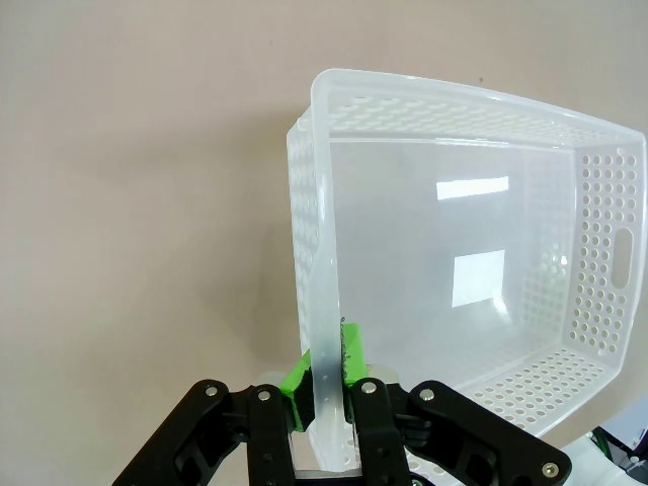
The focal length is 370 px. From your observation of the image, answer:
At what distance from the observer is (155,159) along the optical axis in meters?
0.21

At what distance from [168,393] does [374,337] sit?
159mm

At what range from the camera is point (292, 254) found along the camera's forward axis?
9.44 inches

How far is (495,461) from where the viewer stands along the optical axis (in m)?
0.08

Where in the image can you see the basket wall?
(315,253)

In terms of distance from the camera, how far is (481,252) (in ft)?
0.86

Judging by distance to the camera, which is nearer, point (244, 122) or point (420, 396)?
point (420, 396)

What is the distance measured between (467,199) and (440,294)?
0.236ft

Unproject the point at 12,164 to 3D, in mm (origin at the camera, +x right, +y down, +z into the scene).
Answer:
(-221, -60, 188)

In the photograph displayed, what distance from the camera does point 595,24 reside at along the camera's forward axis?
251 millimetres

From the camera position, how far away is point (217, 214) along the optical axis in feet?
0.74

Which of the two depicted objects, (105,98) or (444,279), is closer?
(105,98)

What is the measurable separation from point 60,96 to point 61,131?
2.5 centimetres

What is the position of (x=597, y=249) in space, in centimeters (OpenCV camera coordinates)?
(24.1, 0.1, 26.0)

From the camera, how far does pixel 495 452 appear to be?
0.08 m

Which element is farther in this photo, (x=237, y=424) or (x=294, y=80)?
(x=294, y=80)

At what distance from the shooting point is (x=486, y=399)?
257 millimetres

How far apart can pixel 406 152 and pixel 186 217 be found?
14.9cm
